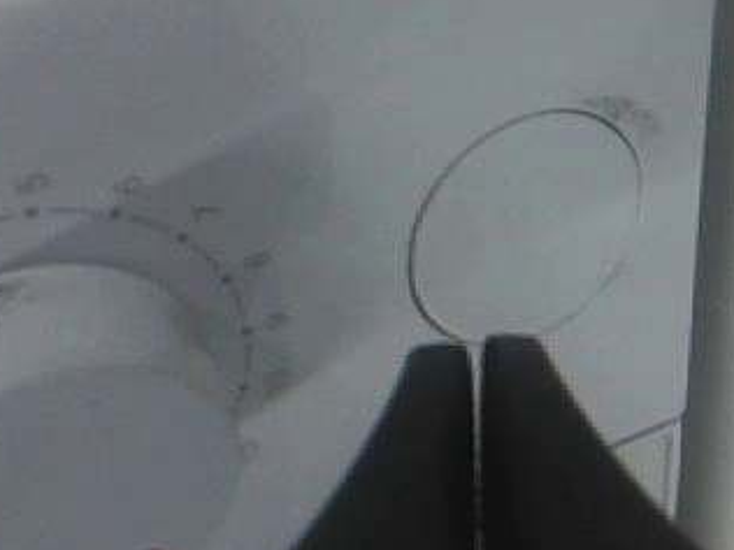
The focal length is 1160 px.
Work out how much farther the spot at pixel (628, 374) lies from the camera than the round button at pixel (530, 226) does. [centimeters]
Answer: 2.5
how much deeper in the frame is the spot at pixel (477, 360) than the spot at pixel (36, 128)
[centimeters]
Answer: 4.1
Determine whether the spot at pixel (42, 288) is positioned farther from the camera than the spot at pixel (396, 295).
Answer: No.
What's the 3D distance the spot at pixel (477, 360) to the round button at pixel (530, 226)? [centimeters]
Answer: 2.0
